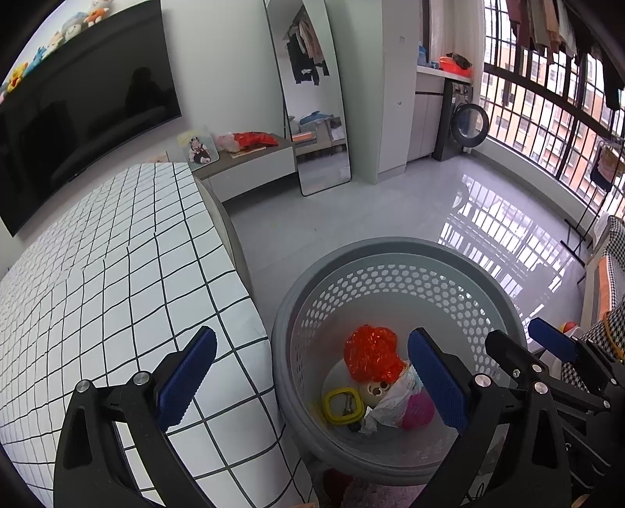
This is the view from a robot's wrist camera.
1. Looking at this photo, is the white wrapper at <394, 398> farther from the camera than the white grid cloth at <116, 274>? (Y/N)
Y.
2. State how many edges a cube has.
A cube has twelve edges.
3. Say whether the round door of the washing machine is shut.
No, it's open.
4. What is the true 3D distance from the white grid cloth at <116, 274> to the grey perforated basket at <394, 250>?
That's roughly 35.0 cm.
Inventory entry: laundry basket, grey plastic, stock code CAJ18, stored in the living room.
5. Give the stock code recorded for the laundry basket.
CAJ18
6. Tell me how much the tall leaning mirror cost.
Can't tell from the photo.
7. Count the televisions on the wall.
There is one television on the wall.
